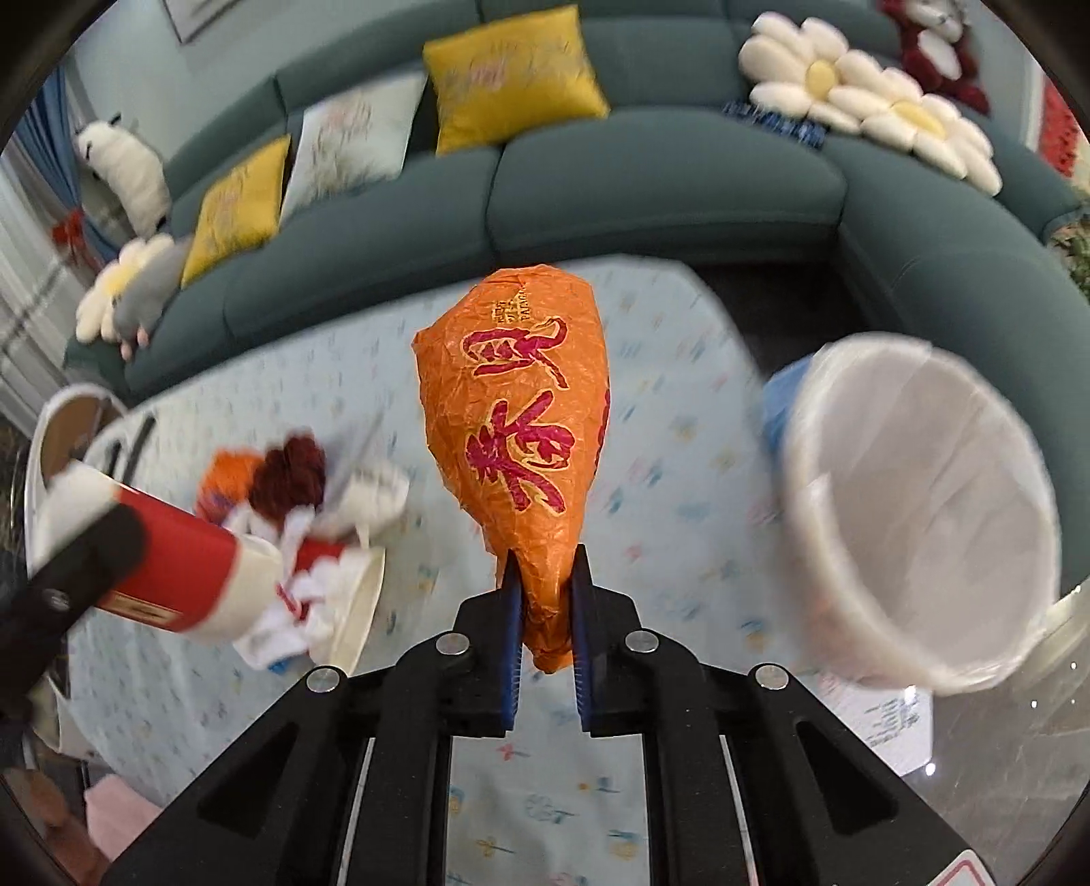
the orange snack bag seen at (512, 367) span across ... 0.05 metres
